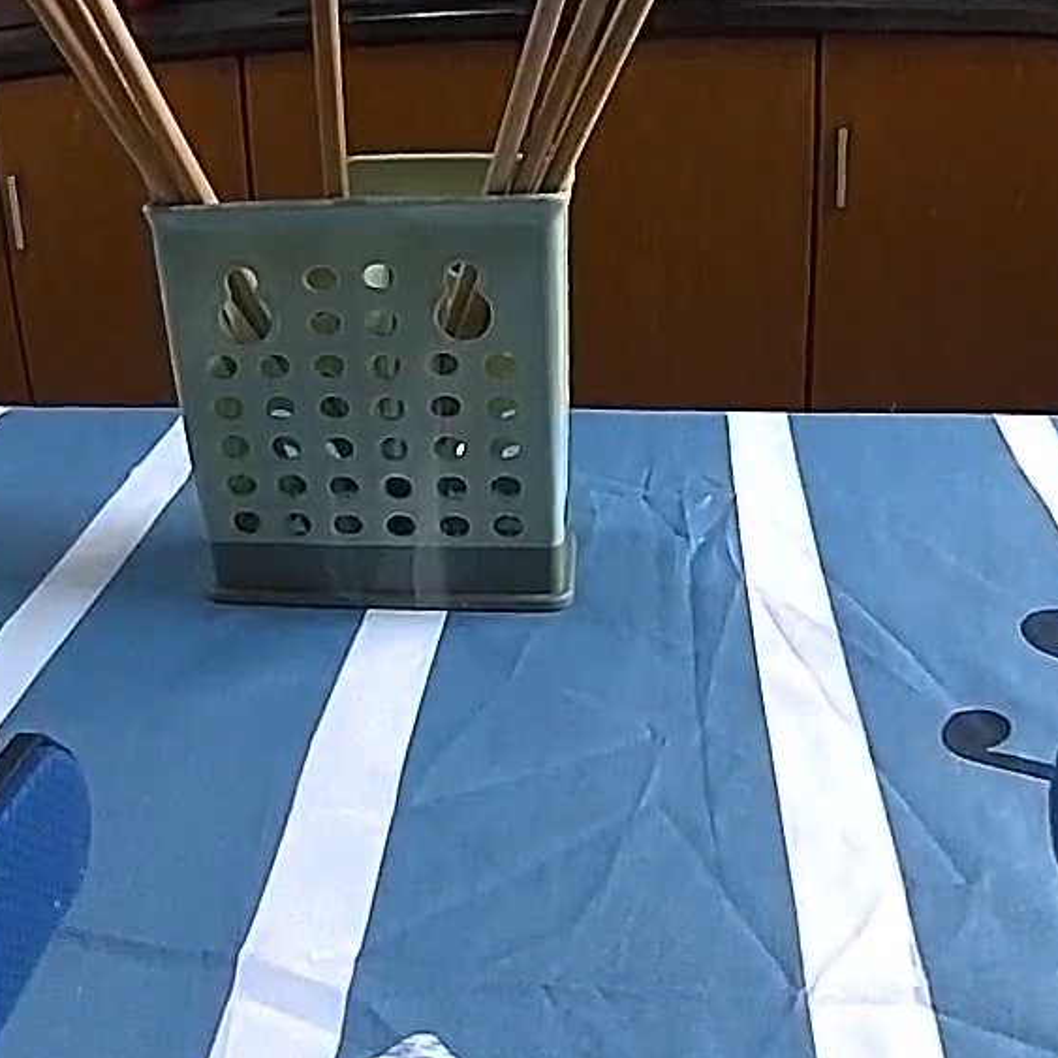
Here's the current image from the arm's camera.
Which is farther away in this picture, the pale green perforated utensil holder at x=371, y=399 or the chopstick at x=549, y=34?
It would be the pale green perforated utensil holder.

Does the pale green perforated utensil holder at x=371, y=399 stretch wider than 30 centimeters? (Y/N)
N

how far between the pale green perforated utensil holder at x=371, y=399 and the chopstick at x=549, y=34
approx 5.2 inches

